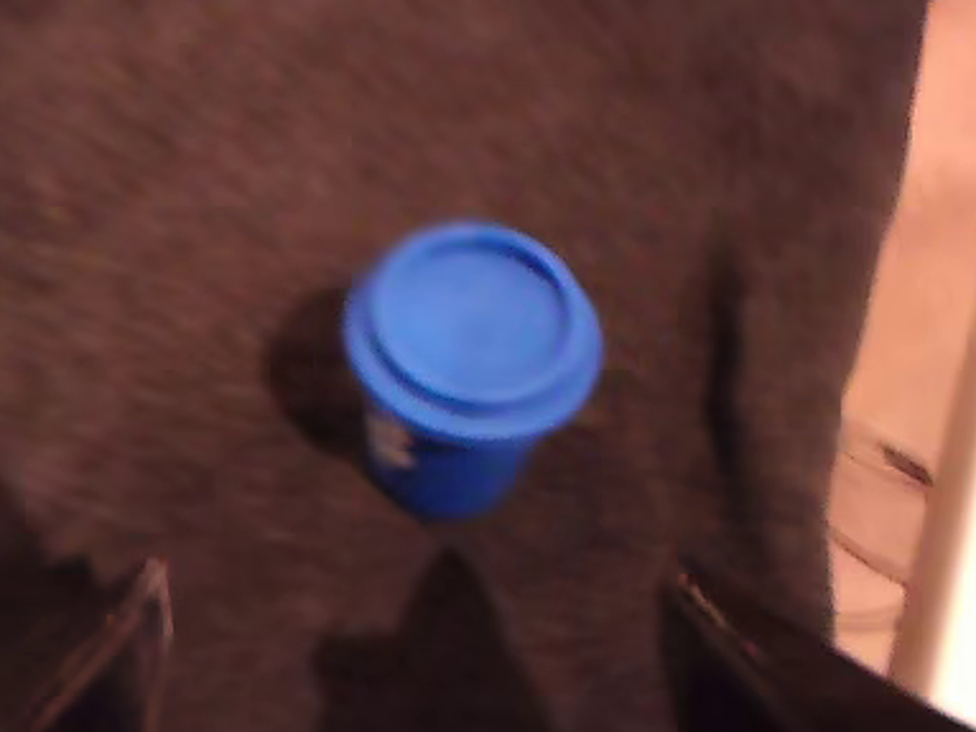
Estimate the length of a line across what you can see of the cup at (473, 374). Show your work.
Real size ≈ 3.3 cm
Opposite edges: (365, 281), (542, 434)
Size in the image = √((542 − 365)² + (434 − 281)²) = 234 px
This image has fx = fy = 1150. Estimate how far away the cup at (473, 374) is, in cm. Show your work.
Depth = focal length × real size ÷ size in the image = 1150 × 3.3 ÷ 234 = 16.2 cm
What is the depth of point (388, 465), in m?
0.175
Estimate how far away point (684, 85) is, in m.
0.247
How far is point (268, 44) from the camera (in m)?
0.247
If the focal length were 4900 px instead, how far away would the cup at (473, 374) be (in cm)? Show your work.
Depth = focal length × real size ÷ size in the image = 4900 × 3.3 ÷ 234 = 69.1 cm
